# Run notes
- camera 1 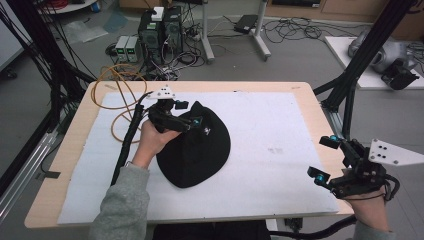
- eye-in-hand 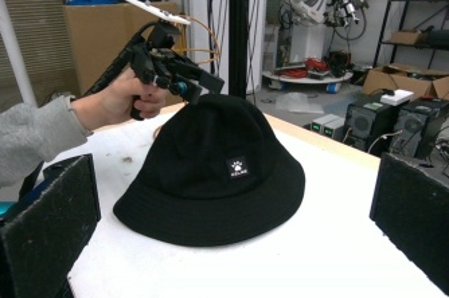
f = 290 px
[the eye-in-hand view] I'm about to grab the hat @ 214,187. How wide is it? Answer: 21.9 cm
